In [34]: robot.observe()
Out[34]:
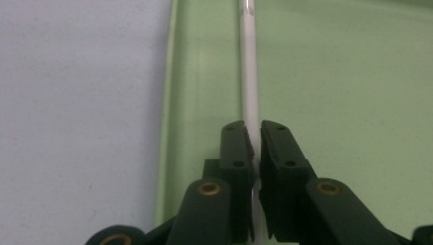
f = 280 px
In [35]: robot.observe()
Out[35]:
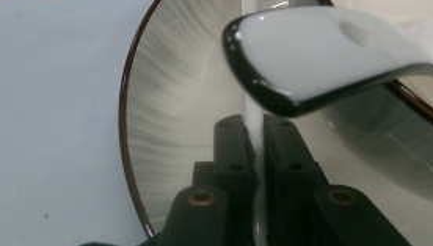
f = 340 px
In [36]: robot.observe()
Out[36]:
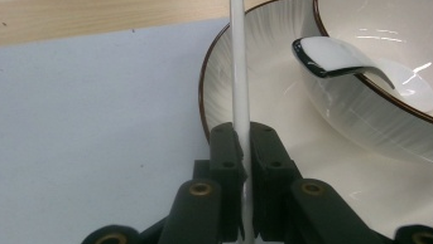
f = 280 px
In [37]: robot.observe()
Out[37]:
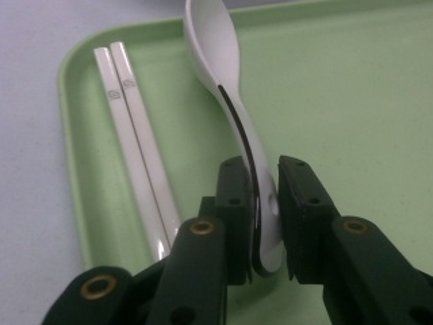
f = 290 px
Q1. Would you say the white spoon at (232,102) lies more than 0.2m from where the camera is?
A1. nope

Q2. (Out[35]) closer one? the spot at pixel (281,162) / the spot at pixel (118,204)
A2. spot at pixel (281,162)

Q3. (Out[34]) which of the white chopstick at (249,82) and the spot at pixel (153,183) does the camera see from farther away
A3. white chopstick at (249,82)

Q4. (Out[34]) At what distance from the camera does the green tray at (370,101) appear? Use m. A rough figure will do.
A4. 0.14

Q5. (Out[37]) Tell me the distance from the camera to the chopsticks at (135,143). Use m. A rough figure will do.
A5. 0.13

